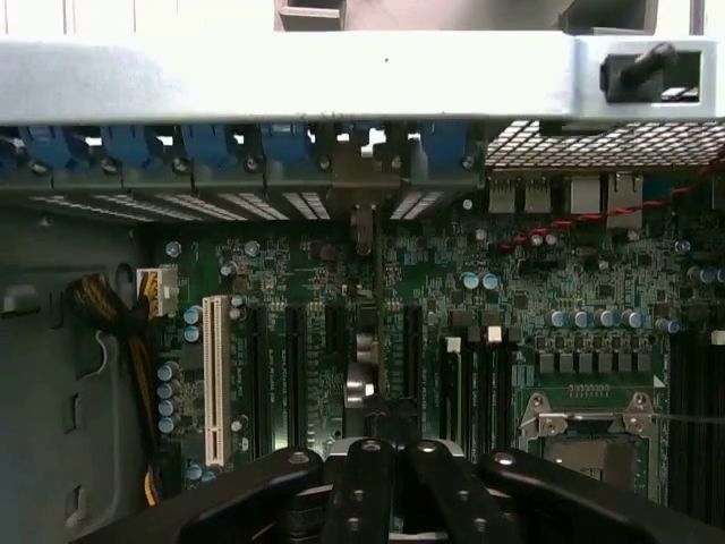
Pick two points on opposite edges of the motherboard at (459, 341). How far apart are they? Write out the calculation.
Physical span: about 28.0 cm
Edges: (159, 337), (686, 345)
Apparent span = sqrt((686 - 159)^2 + (345 - 337)^2) = 527 px
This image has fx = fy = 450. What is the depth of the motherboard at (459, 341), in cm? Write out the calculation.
Distance from the camera = focal length * physical span / apparent span = 450 * 28.0 / 527 = 23.9 cm
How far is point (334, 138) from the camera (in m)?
0.12
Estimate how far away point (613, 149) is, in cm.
17.1
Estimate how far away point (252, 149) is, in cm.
12.5
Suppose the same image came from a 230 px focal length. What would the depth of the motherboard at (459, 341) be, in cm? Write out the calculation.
Distance from the camera = focal length * physical span / apparent span = 230 * 28.0 / 527 = 12.2 cm
